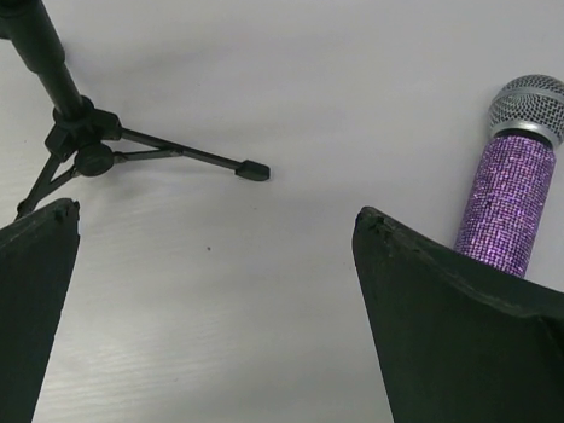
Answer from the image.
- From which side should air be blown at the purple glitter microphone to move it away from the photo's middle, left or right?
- left
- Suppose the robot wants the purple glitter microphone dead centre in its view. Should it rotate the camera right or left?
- right
